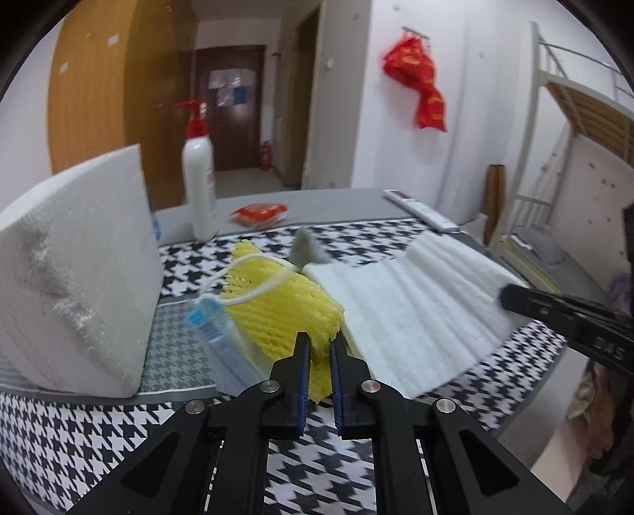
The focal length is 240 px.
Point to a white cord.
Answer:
(254, 277)

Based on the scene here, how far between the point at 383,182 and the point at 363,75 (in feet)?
2.244

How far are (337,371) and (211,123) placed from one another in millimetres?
3863

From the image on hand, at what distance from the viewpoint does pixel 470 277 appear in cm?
15.6

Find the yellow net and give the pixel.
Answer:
(277, 301)

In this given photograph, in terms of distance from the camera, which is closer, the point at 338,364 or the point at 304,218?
the point at 338,364

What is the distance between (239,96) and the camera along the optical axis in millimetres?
2699

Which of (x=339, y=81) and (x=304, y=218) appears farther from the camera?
(x=339, y=81)

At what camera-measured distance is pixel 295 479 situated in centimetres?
11.6

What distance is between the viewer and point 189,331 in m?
0.202

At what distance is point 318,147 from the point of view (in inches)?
67.09

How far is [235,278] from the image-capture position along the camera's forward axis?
129mm

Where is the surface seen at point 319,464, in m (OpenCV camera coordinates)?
(0.000, 0.125, 0.126)

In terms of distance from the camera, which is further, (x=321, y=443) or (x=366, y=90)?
(x=366, y=90)

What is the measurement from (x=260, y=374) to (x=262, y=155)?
3.725 meters

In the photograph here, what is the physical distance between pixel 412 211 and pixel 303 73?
8.254 ft

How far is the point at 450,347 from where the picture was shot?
14.1 cm

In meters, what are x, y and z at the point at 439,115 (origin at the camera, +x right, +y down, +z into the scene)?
(0.729, -0.965, 1.108)

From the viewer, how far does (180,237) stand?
0.329 metres

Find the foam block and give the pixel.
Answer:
(79, 277)

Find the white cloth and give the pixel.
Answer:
(404, 309)
